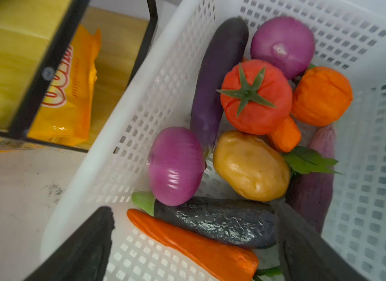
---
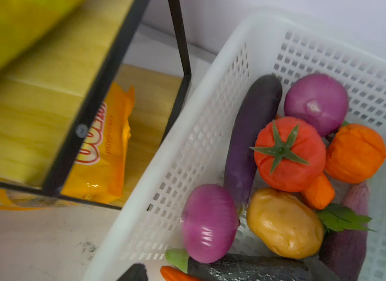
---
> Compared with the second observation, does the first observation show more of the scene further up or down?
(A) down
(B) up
A
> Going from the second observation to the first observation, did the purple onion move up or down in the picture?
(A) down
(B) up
B
